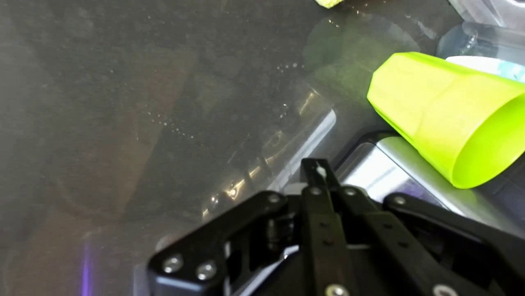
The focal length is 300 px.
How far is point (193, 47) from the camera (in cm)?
21.9
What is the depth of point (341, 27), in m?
0.255
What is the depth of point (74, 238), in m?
0.274
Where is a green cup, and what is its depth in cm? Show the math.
Pixel: (453, 107)
Edges: (433, 165), (462, 66)
Size in the image = sqrt((462 - 433)^2 + (165 - 66)^2) = 103 px
Physical size: about 7.8 cm
Distance from the camera = focal length * physical size / size in the image = 300 * 7.8 / 103 = 22.7 cm
